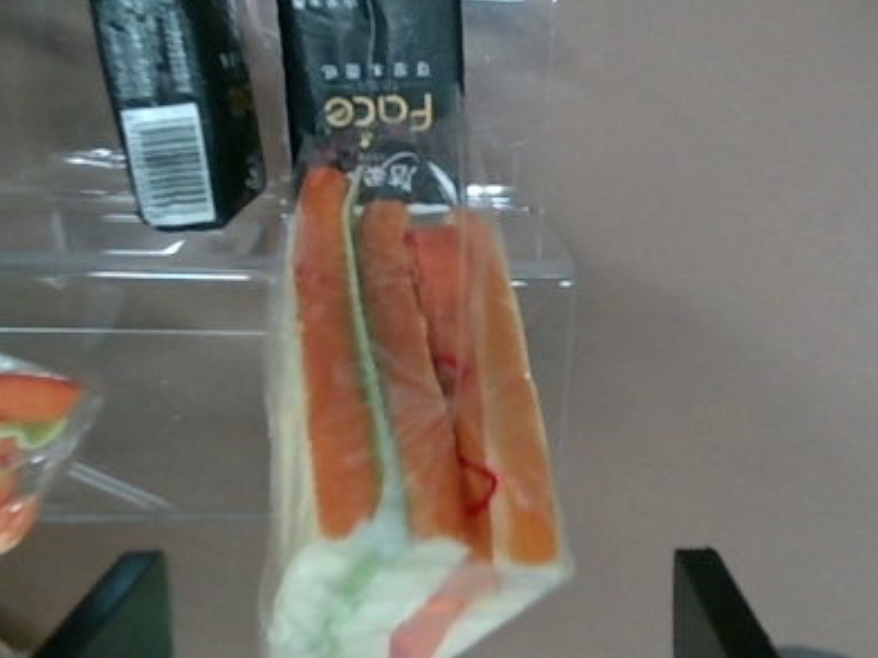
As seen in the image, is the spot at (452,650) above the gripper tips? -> No.
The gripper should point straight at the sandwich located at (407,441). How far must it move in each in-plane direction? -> 0.1 in left and 0.9 in up, roughly.
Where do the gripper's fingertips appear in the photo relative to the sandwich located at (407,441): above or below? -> The gripper's fingertips appear below the sandwich located at (407,441) in the photo.
